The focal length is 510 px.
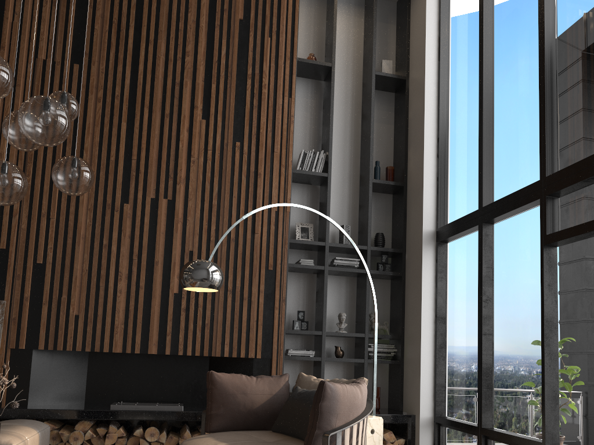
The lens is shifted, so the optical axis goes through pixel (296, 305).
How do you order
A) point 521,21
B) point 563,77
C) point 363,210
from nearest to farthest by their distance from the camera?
point 563,77
point 521,21
point 363,210

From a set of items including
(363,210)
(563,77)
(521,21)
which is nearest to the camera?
(563,77)

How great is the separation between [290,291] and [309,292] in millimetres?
227

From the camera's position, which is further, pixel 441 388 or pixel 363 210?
pixel 363 210

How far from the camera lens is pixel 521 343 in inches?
169

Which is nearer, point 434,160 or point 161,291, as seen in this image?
point 161,291

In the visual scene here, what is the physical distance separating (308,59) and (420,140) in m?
1.64

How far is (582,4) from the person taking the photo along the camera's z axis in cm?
386

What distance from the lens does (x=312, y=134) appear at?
6256mm

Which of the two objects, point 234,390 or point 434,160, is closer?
point 234,390

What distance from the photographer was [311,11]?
6406 mm

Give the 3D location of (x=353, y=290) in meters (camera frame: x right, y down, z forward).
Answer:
(0.69, -0.18, 6.19)

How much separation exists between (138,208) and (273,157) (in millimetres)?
1563

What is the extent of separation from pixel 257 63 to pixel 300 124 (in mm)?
890

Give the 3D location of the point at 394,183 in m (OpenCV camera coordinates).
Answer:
(1.16, -1.46, 6.08)

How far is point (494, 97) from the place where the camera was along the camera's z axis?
492 centimetres

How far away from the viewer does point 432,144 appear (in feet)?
18.9

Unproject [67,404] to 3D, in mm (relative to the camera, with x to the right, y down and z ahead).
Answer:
(-2347, 1015, 5194)

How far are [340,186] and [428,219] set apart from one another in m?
1.22

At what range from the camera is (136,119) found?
5.28 m

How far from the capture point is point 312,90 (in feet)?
20.7

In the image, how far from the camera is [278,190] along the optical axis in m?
5.59

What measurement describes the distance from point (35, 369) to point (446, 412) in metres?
4.19
